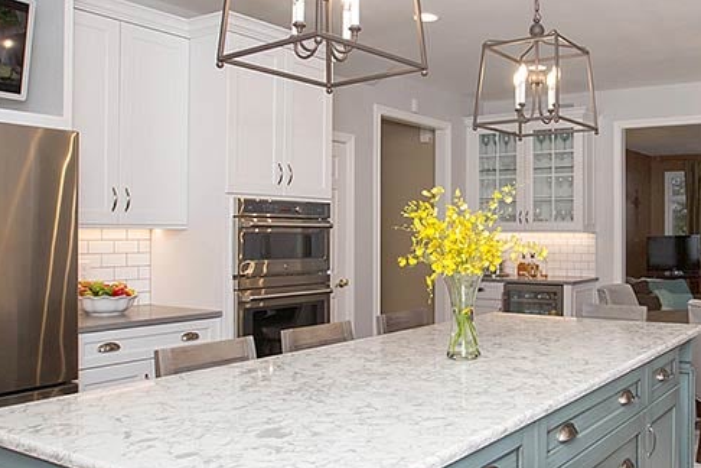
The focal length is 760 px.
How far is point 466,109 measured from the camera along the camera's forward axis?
296 inches

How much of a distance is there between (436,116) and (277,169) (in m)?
2.75

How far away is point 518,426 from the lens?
5.68ft

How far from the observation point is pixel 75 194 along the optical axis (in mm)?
3574

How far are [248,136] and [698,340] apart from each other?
281cm

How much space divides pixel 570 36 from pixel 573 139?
1.93m

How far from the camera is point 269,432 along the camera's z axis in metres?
1.71

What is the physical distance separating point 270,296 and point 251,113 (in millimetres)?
1069

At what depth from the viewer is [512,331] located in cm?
325

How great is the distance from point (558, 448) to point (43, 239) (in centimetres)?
238

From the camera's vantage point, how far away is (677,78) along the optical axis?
20.3ft

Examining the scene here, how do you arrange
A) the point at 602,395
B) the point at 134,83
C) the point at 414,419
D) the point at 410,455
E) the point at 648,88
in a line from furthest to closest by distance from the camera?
1. the point at 648,88
2. the point at 134,83
3. the point at 602,395
4. the point at 414,419
5. the point at 410,455

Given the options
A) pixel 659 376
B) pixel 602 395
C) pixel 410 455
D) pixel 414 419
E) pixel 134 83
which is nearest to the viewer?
pixel 410 455

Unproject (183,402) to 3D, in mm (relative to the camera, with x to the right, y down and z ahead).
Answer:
(-406, 427, 2037)

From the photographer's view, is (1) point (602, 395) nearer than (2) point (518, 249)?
Yes

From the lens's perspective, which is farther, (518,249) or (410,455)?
(518,249)

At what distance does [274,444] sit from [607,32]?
4150mm

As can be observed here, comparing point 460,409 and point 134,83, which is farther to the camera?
point 134,83

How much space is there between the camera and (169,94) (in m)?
4.59

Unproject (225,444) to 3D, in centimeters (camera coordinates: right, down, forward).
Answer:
(-24, 43, 162)

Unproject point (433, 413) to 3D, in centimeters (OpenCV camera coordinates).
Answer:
(20, 43, 179)

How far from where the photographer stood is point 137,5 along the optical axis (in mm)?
4532

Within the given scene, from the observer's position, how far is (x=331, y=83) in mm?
2311
